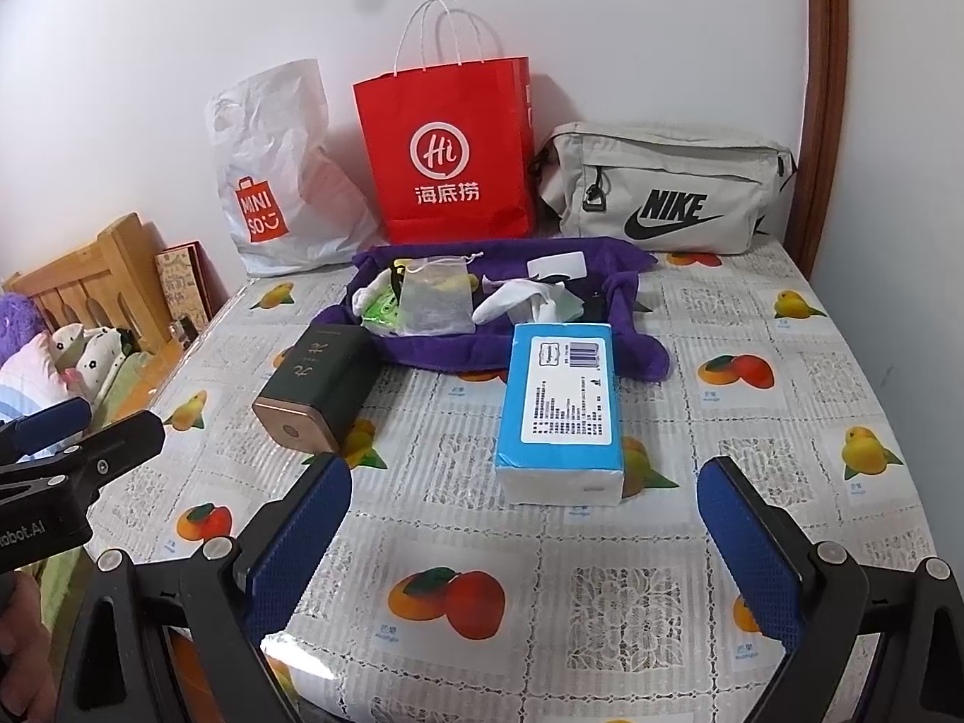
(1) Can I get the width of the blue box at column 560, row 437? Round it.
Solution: 9cm
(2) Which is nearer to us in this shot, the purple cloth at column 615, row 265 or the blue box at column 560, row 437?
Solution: the blue box
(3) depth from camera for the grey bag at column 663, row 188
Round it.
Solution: 55cm
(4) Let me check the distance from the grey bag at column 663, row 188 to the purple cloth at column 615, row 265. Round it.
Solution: 14cm
